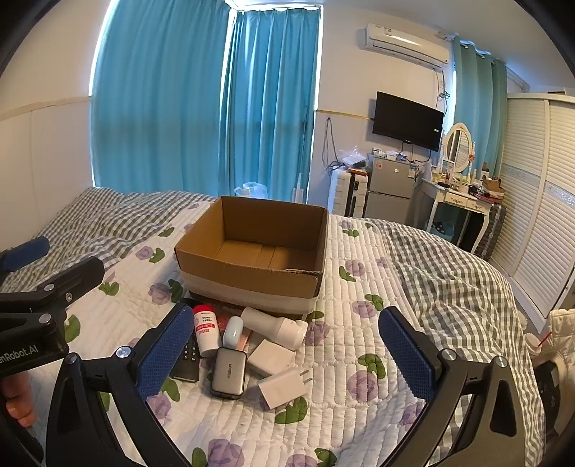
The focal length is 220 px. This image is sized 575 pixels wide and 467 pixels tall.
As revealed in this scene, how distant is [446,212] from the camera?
1871mm

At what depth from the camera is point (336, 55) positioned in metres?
1.563

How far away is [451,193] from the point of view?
1.504 meters

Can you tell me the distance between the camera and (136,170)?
43.01 inches

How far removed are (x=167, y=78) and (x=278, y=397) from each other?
1720mm

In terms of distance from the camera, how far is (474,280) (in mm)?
336

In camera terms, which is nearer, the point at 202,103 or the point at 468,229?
the point at 202,103

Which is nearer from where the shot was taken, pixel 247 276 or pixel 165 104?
pixel 247 276

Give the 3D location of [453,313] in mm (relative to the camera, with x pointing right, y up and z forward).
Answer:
(289, -124, 291)

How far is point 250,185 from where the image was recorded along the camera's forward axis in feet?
7.057

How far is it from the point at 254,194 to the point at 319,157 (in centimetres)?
73.9

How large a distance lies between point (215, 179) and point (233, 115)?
0.713 m

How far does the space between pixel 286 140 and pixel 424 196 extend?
149.0cm

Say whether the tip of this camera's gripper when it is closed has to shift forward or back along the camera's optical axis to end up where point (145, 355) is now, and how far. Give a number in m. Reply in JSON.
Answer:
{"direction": "back", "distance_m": 0.069}

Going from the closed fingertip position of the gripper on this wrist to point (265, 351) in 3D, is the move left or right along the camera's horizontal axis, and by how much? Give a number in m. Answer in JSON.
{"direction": "left", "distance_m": 0.032}

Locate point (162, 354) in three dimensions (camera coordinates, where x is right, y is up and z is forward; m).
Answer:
(-0.050, -0.046, 0.071)

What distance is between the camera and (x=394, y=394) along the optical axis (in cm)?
21.5

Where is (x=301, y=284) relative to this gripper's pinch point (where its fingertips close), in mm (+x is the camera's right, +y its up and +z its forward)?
(18, -20, 160)

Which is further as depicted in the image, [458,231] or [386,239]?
[458,231]

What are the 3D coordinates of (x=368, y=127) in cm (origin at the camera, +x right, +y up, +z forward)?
(78.4, 109.3, 182.8)

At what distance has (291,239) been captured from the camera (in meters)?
0.475

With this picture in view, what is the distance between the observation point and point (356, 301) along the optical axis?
0.372m

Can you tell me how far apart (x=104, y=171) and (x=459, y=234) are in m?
3.118

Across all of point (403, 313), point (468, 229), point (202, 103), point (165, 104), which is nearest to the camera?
point (403, 313)

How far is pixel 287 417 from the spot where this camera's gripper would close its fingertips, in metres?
0.195

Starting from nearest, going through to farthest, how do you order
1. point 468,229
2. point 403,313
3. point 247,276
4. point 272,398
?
point 272,398
point 247,276
point 403,313
point 468,229

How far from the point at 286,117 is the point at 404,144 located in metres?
1.209
